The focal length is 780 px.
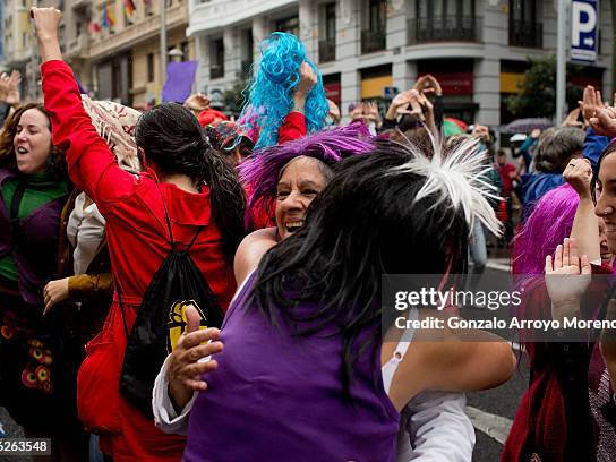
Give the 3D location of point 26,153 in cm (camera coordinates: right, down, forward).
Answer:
(-120, -33, 338)

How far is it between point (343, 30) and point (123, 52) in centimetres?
1583

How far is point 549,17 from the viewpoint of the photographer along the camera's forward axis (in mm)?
24751

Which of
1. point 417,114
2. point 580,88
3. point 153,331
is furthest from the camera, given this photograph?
point 580,88

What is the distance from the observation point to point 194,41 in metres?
32.9

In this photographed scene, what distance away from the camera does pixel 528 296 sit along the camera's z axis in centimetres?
198

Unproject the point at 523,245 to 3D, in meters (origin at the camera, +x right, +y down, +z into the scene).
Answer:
(0.68, 0.04, 2.47)

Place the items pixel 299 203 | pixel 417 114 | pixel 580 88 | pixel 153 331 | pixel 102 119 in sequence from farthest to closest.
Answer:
pixel 580 88 > pixel 417 114 > pixel 102 119 > pixel 153 331 > pixel 299 203

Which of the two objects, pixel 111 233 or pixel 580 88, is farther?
pixel 580 88

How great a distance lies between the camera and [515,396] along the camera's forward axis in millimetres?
4892

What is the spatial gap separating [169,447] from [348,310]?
4.08ft

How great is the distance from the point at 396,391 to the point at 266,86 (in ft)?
6.20

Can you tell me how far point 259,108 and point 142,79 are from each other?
3529 centimetres

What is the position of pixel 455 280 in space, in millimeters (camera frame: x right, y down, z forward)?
(280, 93, 1480)

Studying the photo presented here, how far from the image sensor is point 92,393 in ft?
8.13

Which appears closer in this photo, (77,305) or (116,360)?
(116,360)

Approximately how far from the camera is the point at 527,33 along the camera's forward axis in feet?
80.1

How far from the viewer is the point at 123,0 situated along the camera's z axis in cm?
3578

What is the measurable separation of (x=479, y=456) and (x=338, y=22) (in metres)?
23.8

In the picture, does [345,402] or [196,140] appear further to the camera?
[196,140]

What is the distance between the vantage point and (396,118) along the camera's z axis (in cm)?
545

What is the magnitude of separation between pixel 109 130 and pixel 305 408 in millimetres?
1880

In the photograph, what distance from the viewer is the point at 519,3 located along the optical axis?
2442 centimetres
